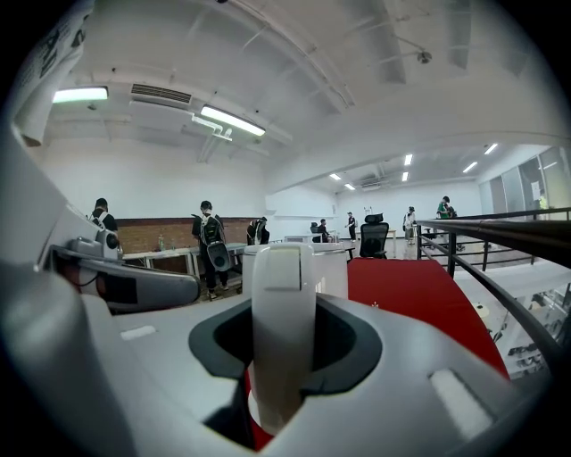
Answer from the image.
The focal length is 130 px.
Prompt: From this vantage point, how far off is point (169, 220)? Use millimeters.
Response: I'd say 2194 mm.

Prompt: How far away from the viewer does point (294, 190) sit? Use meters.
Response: Approximately 4.635 m.

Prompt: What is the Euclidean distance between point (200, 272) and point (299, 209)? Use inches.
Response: Just about 141.9 in.

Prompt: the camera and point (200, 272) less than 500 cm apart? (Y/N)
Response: Y

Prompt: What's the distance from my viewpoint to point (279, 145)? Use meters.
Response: Somewhere near 3.226 m.

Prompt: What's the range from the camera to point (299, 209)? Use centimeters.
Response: Approximately 477.0 cm.

